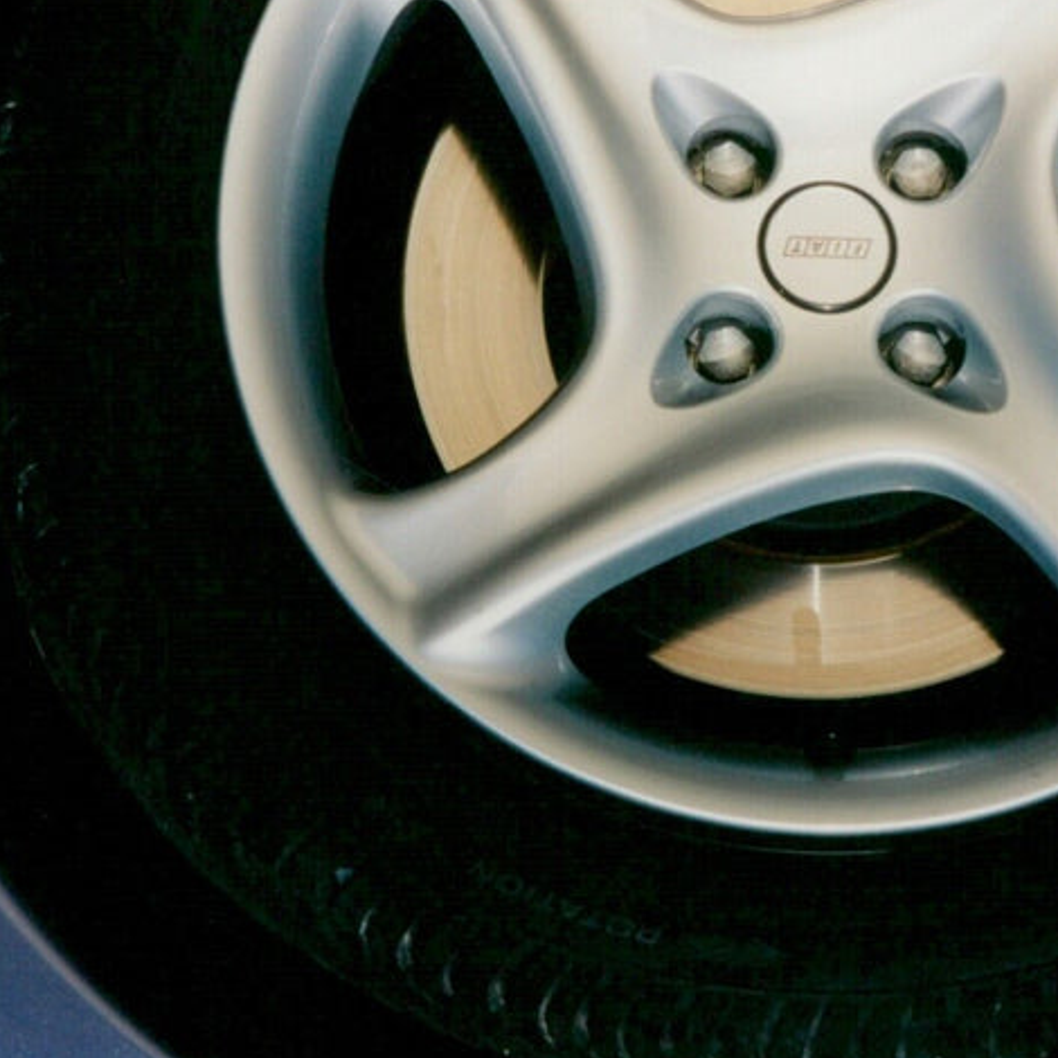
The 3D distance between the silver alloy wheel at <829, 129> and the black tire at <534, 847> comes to 27.0 centimeters.
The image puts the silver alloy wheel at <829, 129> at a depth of 88.9 centimeters.
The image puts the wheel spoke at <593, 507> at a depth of 87.2 centimeters.
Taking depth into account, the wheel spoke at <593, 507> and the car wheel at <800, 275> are 11.0 centimeters apart.
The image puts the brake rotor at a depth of 95.3 centimeters.
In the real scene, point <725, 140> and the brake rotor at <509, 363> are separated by 13.4 centimeters, point to point.
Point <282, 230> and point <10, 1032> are 28.2 centimeters apart.
